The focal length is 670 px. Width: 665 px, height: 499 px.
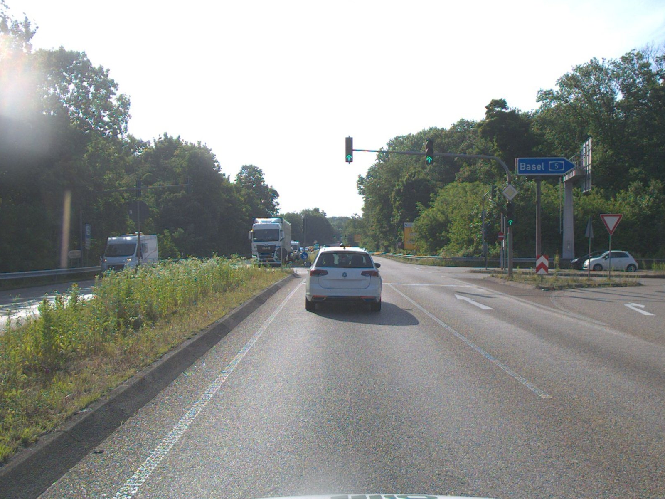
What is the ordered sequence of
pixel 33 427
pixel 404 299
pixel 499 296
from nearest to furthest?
pixel 33 427, pixel 404 299, pixel 499 296

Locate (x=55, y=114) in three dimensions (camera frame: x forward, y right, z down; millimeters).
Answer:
(38244, -15668, -7288)

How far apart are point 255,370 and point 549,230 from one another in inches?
2128

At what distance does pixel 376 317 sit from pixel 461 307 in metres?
3.85

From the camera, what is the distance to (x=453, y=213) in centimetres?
7494

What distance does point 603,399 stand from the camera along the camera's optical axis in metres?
6.93

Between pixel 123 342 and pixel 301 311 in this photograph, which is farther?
pixel 301 311

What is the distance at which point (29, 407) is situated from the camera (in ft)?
18.2

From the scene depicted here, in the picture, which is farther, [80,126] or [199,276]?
[80,126]

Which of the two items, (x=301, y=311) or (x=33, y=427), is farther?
(x=301, y=311)

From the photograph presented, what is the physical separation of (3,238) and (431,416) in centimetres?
3702

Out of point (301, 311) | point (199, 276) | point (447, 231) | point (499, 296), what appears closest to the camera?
point (301, 311)

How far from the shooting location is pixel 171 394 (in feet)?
22.5

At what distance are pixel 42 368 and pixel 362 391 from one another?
348 centimetres

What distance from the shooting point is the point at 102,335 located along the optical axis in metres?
9.13

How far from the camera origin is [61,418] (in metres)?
5.22

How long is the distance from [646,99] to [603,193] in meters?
12.7

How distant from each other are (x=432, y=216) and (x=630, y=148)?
25057 millimetres

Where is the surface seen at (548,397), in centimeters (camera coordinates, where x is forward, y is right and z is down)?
(698, 226, 147)

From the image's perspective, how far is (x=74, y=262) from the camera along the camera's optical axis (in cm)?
4884

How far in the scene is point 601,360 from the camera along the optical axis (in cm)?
946

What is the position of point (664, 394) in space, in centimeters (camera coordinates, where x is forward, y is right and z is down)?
(720, 360, 149)

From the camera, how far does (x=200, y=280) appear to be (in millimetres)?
16867
